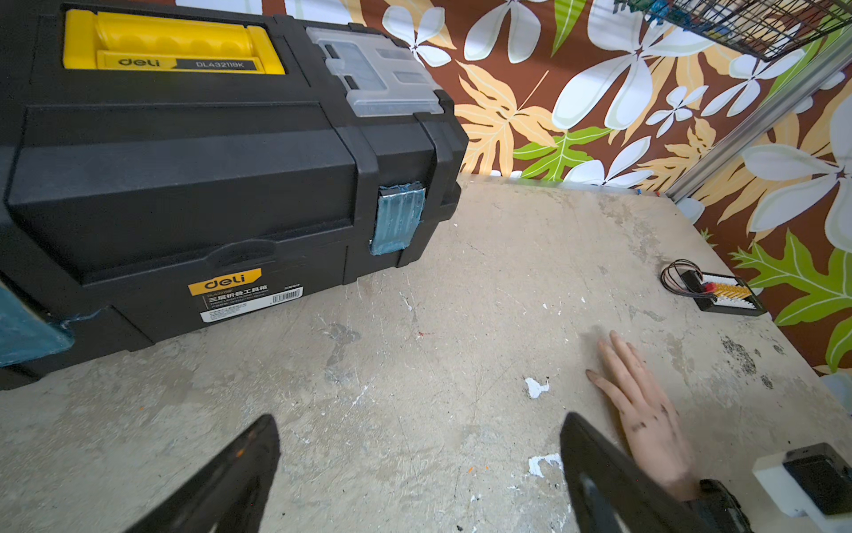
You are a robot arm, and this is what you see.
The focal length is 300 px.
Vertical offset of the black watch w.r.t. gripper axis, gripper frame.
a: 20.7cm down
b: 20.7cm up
a
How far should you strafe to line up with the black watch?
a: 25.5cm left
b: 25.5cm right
b
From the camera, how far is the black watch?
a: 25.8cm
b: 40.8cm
a
